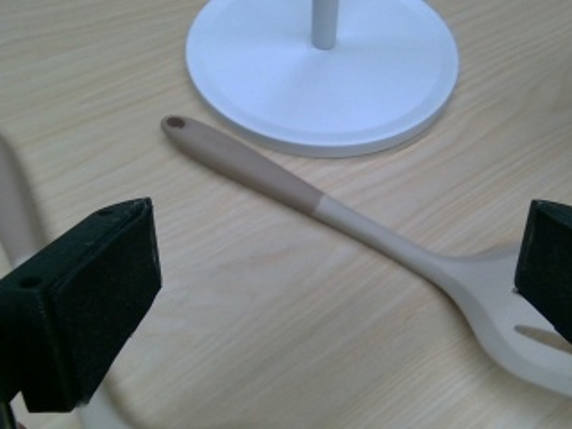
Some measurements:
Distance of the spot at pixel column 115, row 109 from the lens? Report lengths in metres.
about 0.281 metres
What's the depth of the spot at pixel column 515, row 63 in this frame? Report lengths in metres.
about 0.305 metres
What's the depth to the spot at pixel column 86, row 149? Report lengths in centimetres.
about 26.4 centimetres
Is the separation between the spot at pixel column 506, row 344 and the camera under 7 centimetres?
nope
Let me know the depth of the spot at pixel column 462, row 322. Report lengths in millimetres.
about 202 millimetres
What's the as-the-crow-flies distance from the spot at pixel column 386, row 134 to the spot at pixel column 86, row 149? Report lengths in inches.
about 7.8 inches
